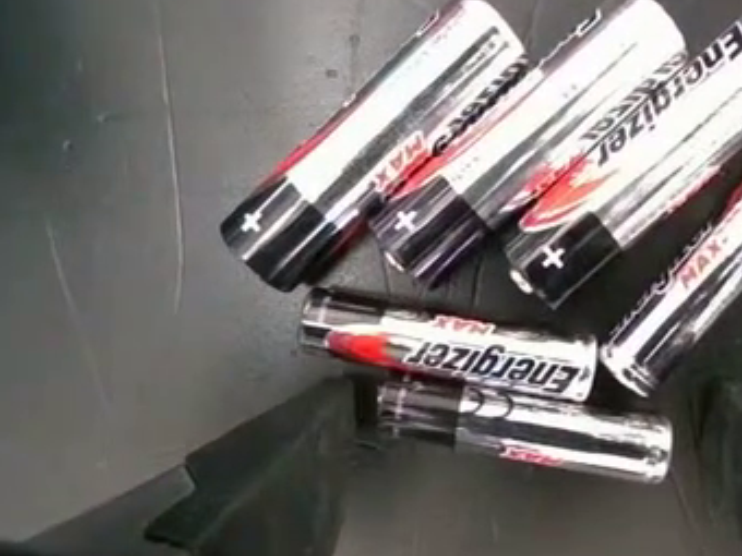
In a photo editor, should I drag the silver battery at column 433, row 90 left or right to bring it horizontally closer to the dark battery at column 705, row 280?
right
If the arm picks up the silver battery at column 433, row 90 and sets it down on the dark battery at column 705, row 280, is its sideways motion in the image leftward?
no
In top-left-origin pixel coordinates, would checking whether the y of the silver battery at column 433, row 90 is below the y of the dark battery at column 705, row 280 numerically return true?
yes
